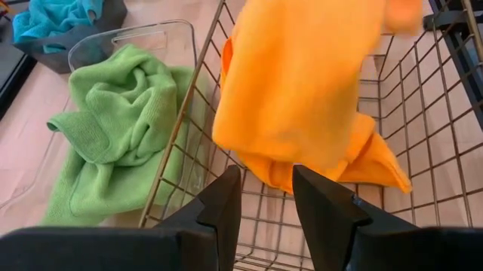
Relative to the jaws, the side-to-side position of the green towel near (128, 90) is 5.9 in left.
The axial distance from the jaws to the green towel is 7.8 in.
